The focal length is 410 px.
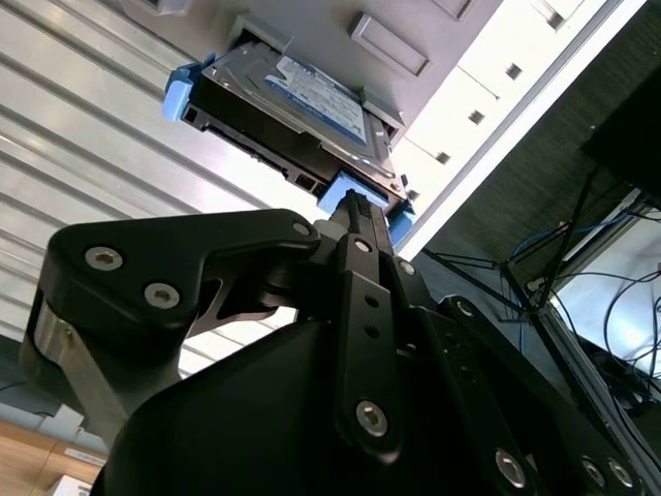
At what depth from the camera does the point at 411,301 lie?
0.107 meters

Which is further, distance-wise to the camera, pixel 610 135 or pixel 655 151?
pixel 610 135

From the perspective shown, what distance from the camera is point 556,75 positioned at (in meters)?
0.298

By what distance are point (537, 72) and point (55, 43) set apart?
0.352 metres

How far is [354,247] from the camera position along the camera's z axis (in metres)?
0.116

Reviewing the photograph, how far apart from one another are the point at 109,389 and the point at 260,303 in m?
0.046

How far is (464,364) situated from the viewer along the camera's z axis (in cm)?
8.5

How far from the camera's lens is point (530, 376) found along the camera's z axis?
0.098 metres

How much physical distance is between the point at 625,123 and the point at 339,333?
1284 millimetres

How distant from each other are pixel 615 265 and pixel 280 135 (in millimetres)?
1348

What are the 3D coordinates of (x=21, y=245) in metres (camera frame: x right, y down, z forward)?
(-0.290, 0.000, 0.381)

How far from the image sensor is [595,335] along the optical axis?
4.399 feet

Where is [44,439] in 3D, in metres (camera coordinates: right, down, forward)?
(-0.544, 0.371, 0.774)

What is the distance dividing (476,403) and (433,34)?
26.9 cm

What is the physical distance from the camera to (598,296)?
1253 millimetres

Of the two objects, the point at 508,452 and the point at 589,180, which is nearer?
the point at 508,452

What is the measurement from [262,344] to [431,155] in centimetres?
28.7

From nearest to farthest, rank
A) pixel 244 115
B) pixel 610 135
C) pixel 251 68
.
1. pixel 244 115
2. pixel 251 68
3. pixel 610 135

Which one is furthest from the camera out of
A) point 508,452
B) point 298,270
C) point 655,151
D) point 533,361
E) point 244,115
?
point 533,361

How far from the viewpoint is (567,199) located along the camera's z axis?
1236mm

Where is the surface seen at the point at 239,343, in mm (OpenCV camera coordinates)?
(-98, 106, 443)

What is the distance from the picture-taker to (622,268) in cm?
120.3

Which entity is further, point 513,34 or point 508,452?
point 513,34
